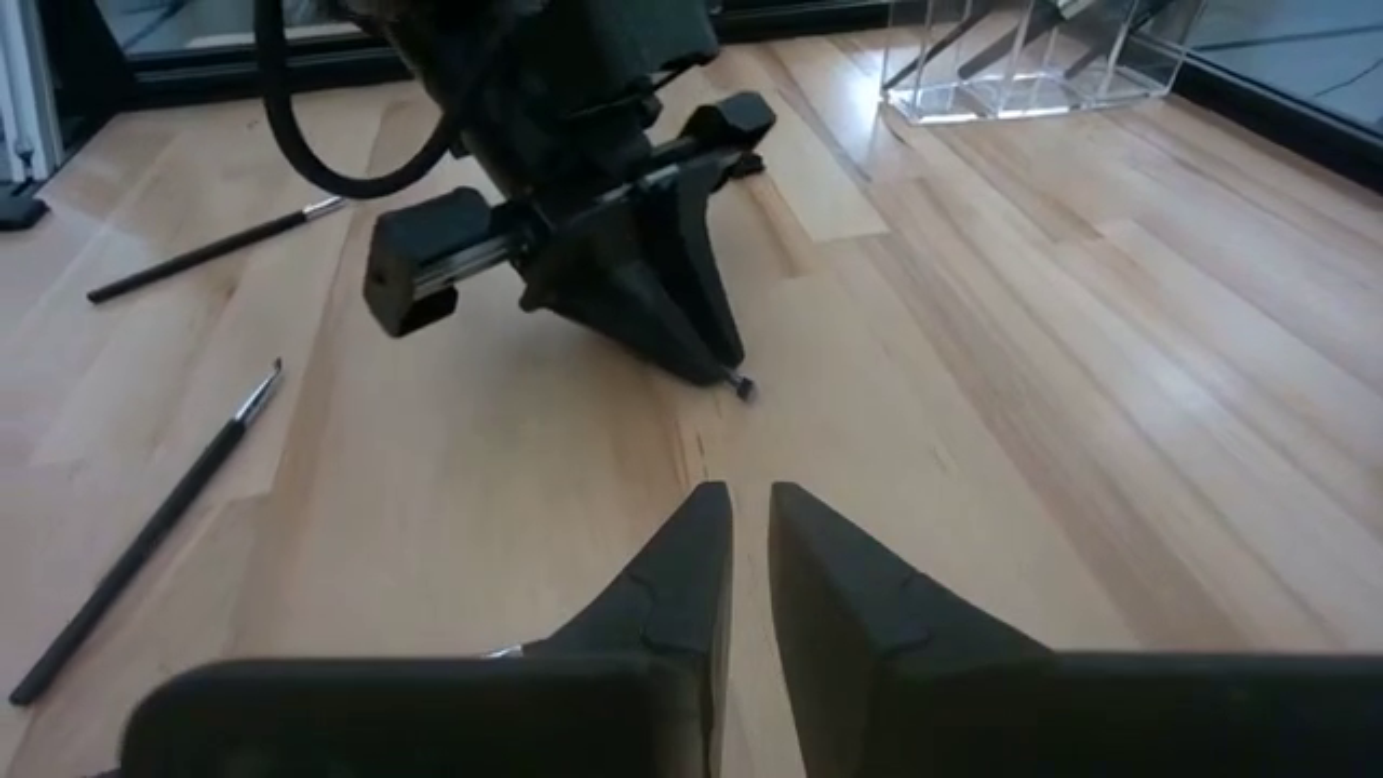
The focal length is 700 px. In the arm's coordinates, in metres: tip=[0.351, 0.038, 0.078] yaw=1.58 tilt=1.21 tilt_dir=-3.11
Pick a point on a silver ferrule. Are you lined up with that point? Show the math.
Silver ferrule: pixel (266, 387)
Going straight down, the gripper lands at: (747, 759)
Offset right in the image ≈ -0.184 m
Offset up in the image ≈ 0.141 m
Image right, in the arm's axes = (cos(yaw), sin(yaw)) = (cos(1.58), sin(1.58)) = (-0.009, 1.000)
Image up, in the arm's axes = (-sin(yaw), cos(yaw)) = (-1.000, -0.009)
Move = offset right × image right + offset up × image up = -0.184 × (-0.009, 1.000) + 0.141 × (-1.000, -0.009) = (-0.139, -0.185) m
New position = tip + move = (0.351, 0.038) + (-0.139, -0.185) = (0.212, -0.147) m
Length of the move = √((-0.139)² + (-0.185)²) = 0.231 m
Lined up (within 0.02 m)? 0.231 ≥ 0.02, so no
